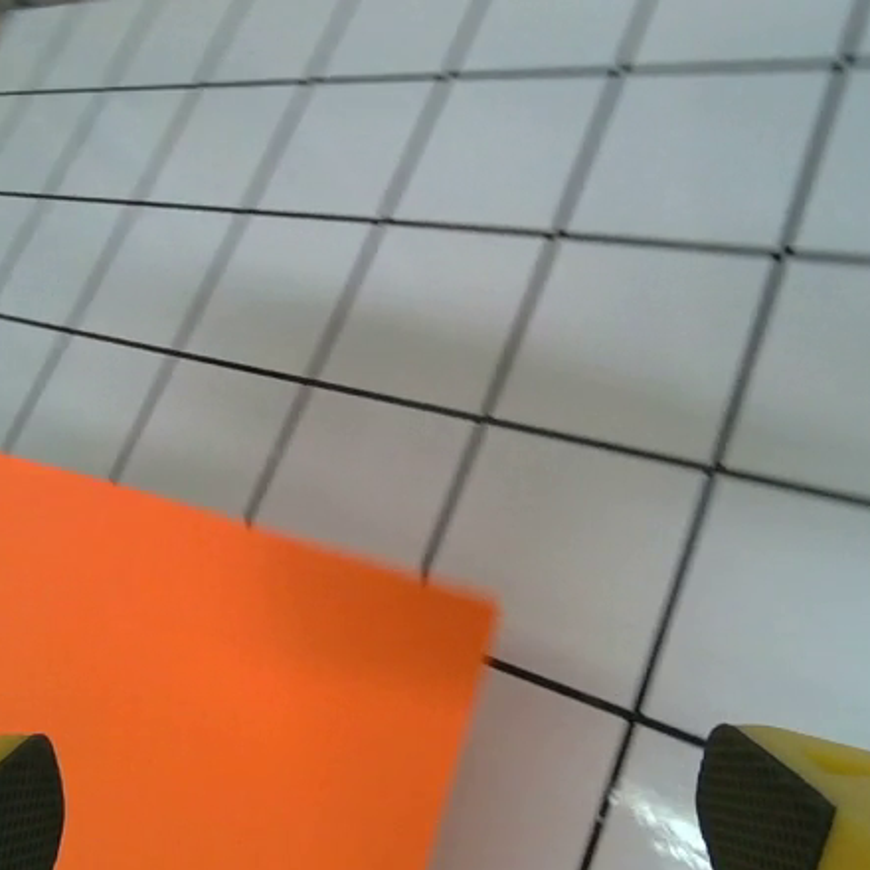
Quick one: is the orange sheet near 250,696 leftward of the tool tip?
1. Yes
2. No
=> 1. Yes
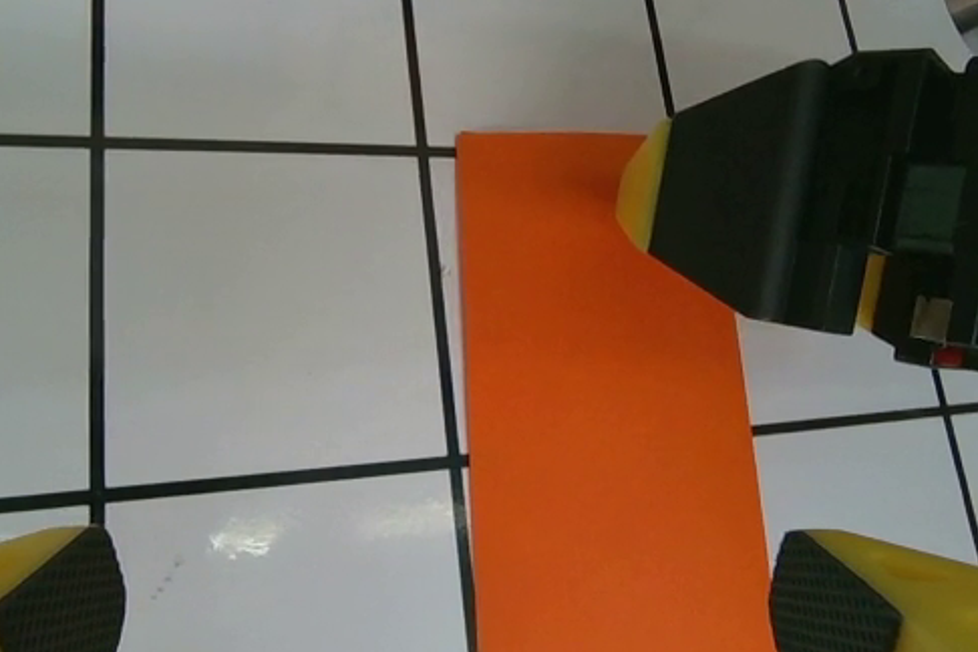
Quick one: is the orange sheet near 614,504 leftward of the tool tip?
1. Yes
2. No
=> 2. No
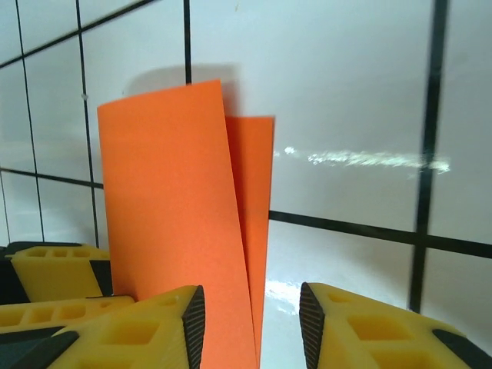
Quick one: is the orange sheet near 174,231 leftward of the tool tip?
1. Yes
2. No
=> 1. Yes
